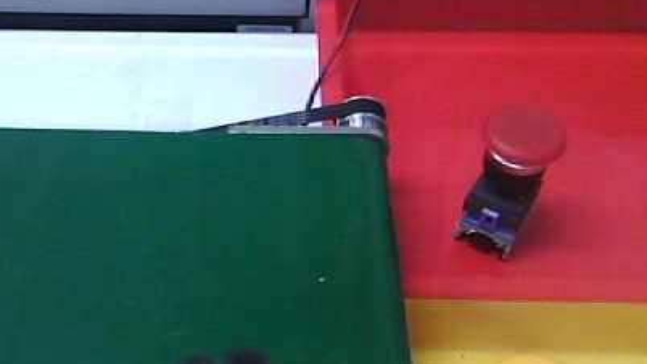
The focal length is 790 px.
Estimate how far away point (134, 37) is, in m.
0.551
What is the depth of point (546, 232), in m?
0.432
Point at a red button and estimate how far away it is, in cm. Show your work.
Position in the image: (525, 137)
Endpoints: (485, 138), (565, 138)
Apparent span = 565 − 485 = 80 px
Actual span ≈ 3.6 cm
Depth = focal length × actual span / apparent span = 790 × 3.6 / 80 = 35.5 cm
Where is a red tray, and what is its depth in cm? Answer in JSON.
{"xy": [625, 53], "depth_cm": 52.3}
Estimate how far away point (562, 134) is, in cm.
37.1
